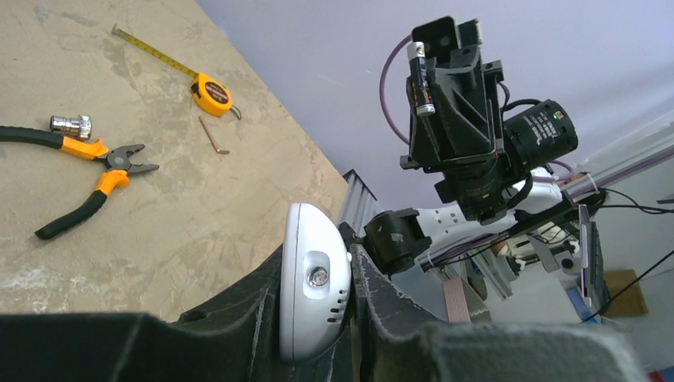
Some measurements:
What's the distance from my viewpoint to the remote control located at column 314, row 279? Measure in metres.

0.093

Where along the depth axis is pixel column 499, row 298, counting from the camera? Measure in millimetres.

1410

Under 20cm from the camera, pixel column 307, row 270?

yes

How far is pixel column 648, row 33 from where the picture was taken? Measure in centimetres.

60.9

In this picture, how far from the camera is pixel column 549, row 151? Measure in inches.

12.4

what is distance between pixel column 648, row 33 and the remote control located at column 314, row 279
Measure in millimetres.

821

